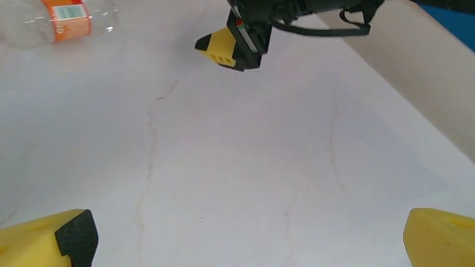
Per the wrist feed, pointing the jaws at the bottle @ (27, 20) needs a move up.
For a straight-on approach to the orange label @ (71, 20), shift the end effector 20.4 cm to the left and 1.0 cm up.
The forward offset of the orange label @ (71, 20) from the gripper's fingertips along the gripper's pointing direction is 29.6 cm.
